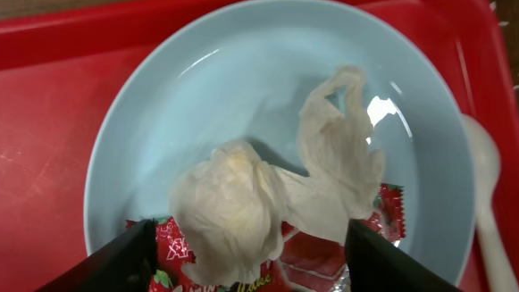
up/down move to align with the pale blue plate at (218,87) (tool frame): 29mm up
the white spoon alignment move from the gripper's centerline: 152mm to the right; 79mm down
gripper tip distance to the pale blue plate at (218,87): 73mm
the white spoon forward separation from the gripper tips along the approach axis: 48mm
